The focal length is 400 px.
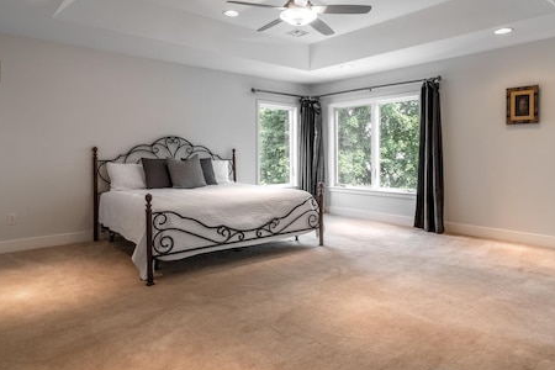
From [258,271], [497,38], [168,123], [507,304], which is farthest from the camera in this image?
[168,123]

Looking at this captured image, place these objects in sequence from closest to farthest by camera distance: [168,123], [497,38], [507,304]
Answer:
[507,304]
[497,38]
[168,123]

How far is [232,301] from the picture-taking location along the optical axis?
3.01m

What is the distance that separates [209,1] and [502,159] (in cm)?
397

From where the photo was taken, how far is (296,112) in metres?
7.29

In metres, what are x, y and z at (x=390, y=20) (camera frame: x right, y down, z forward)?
(1.37, -2.00, 4.79)

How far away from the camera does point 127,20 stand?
4280 mm

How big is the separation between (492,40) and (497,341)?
3.60 meters

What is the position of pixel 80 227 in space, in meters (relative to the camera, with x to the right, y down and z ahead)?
(-2.44, 0.53, 5.04)

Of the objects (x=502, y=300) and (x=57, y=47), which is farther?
(x=57, y=47)

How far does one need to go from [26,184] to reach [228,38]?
9.61ft

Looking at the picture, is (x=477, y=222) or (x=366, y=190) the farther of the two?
(x=366, y=190)

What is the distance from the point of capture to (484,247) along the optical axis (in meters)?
4.59

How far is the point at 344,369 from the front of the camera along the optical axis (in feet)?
6.69

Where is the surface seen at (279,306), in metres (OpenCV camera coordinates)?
(0.02, 0.88, 2.90)

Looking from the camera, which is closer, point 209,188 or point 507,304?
point 507,304

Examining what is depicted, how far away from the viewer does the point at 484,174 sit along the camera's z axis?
5.13 metres

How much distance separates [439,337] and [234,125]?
4.75 metres

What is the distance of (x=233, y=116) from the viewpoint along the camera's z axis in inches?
252

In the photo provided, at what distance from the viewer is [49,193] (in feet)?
15.8

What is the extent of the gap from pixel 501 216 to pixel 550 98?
59.7 inches

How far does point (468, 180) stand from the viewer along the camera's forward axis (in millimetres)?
5300

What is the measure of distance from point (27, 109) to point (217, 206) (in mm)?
2582
